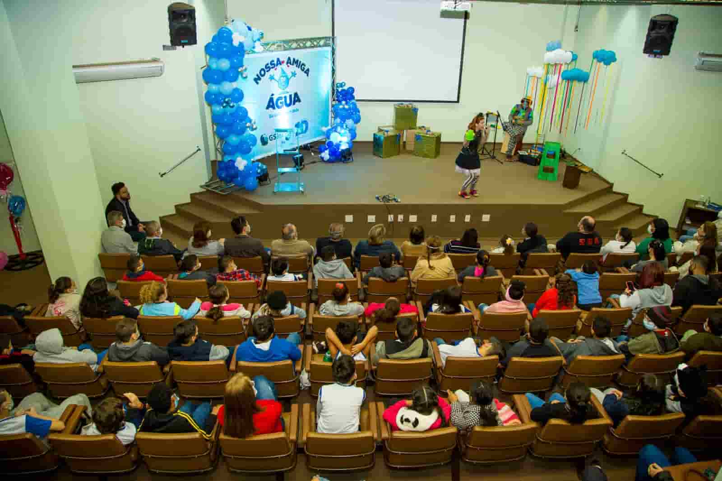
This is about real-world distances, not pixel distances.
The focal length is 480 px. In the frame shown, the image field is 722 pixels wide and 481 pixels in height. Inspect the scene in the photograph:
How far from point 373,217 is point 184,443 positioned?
5.16m

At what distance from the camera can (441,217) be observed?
802 cm

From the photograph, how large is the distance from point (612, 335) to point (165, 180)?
700cm

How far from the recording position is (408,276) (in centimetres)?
585

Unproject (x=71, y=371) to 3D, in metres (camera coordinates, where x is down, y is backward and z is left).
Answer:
(1.05, -3.88, 2.33)

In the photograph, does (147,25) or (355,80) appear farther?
(355,80)

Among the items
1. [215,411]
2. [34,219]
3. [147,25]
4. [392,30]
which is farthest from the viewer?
[392,30]

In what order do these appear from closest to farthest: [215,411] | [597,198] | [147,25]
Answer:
[215,411] < [147,25] < [597,198]

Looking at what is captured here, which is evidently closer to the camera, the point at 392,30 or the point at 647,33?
the point at 647,33

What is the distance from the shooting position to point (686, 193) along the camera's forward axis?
27.4ft

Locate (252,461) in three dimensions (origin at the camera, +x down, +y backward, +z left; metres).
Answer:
(1.54, -3.36, 0.75)

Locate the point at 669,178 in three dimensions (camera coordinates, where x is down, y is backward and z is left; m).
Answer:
(-1.07, -8.43, -5.38)

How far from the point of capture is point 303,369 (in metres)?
4.28

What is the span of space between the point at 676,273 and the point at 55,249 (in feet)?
23.9

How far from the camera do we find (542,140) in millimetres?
11258

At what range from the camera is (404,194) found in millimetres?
8234

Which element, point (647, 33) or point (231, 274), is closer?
point (231, 274)

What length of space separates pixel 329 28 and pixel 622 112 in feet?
19.8

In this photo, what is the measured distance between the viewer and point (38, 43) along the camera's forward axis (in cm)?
523

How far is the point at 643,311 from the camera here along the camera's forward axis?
4.91 metres

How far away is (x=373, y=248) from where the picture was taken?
19.1 ft

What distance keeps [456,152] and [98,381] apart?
8726 millimetres

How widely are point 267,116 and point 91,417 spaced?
638 cm
